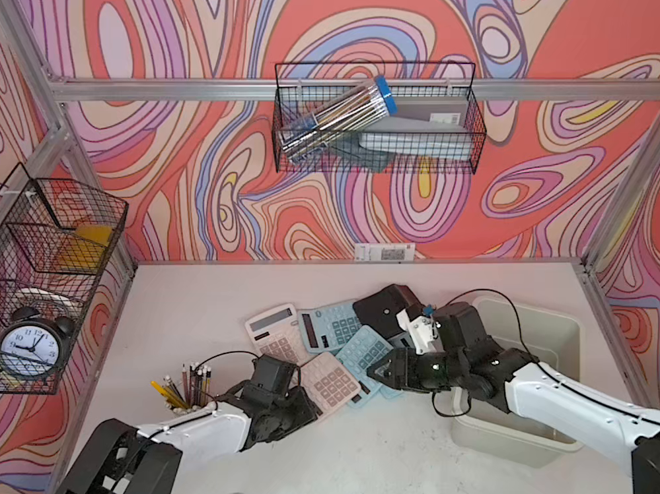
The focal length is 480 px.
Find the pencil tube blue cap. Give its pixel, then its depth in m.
(372, 103), 0.791 m
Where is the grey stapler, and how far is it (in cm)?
(407, 138), 89.5 cm
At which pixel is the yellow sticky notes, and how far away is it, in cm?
(84, 253), 80.4 cm
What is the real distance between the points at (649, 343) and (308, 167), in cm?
83.5
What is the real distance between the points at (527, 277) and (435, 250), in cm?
24.1
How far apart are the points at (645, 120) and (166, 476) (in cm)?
108.4
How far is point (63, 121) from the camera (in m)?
0.934
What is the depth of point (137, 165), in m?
1.056
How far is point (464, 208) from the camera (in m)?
1.158
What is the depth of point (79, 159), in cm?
100.1
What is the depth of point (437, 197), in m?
1.135
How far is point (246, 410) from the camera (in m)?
0.672
